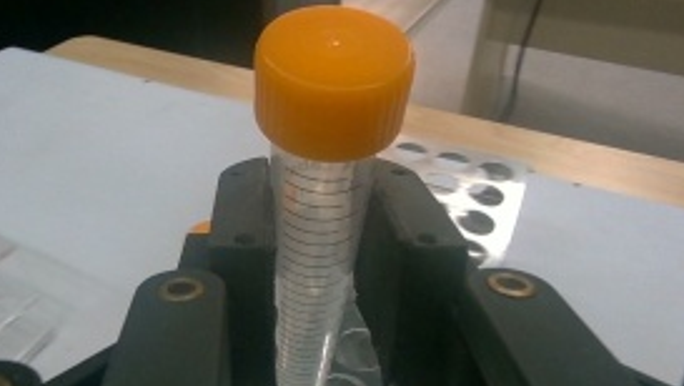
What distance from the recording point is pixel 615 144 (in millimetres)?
1820

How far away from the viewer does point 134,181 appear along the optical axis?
1.326 feet

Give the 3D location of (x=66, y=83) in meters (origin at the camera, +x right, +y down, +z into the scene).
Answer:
(-0.280, -0.111, 0.526)

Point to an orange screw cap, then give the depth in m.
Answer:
(334,81), 0.061 m

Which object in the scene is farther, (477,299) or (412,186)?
(412,186)

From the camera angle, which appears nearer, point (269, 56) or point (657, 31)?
point (269, 56)

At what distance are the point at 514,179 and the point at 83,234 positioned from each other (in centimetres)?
27.5

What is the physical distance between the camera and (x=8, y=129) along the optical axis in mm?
455

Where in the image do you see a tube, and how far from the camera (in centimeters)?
(321, 239), 8.5 centimeters

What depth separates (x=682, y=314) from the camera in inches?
13.19

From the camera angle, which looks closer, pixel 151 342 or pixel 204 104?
pixel 151 342

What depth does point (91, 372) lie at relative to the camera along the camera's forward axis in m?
0.065

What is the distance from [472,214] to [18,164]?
356 mm

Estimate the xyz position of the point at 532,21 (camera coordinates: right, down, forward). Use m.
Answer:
(0.488, -0.445, 1.497)

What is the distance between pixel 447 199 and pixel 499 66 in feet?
4.762

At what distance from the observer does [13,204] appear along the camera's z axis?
37.6cm

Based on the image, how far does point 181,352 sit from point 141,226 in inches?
12.99

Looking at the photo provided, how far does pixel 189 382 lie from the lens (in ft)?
0.178

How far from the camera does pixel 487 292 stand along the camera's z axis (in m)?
0.074
